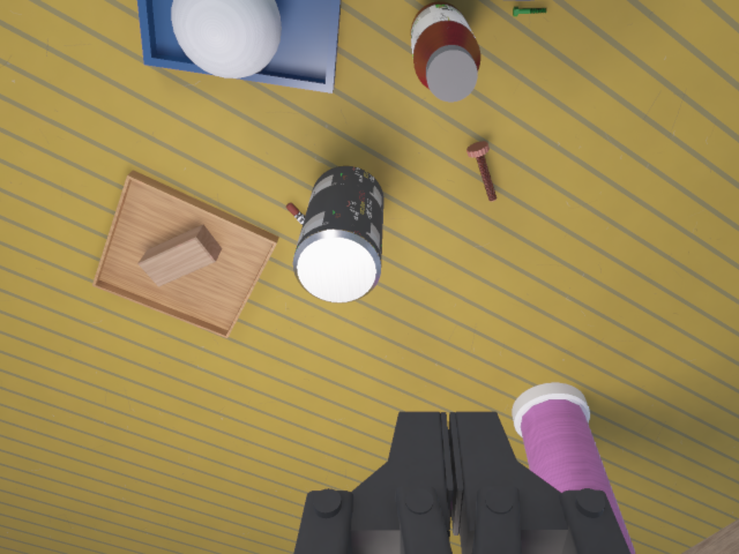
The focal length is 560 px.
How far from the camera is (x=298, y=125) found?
47.9 cm

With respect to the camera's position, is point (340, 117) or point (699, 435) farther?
point (699, 435)

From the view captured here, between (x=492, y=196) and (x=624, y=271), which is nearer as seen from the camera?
(x=492, y=196)

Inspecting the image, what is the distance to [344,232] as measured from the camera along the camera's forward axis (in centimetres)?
40.0

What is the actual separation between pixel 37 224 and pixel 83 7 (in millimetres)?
214

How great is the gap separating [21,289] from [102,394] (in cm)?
15.7

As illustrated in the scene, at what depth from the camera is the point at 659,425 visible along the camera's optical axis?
2.222 ft

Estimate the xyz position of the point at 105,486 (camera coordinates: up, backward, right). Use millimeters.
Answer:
(-285, -781, -357)

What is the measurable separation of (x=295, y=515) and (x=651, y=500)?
510 mm

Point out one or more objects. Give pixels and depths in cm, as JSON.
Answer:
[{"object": "block", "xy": [180, 255], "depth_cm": 52.5}, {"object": "bolt", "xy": [528, 10], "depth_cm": 41.4}, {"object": "ball", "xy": [228, 34], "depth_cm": 36.9}, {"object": "tray", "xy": [293, 58], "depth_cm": 44.5}, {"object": "bottle", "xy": [445, 51], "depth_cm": 31.9}, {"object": "can", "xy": [341, 237], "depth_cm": 39.9}]

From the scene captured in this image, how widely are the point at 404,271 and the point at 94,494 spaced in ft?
1.851

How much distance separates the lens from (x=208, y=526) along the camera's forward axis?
0.831m

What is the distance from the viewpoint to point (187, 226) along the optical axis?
1.764 feet

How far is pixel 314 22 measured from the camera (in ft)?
1.408

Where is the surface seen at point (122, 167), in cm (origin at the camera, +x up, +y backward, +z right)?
(9.7, -50.9, -21.8)

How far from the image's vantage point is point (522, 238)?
0.533 m

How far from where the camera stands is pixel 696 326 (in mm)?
586
